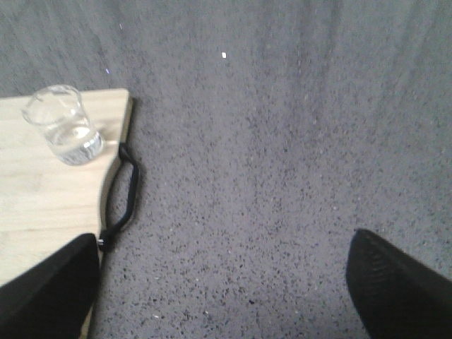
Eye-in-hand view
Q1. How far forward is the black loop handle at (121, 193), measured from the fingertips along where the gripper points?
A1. approx. 8 in

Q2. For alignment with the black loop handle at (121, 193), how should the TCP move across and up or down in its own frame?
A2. left 4 in, down 3 in

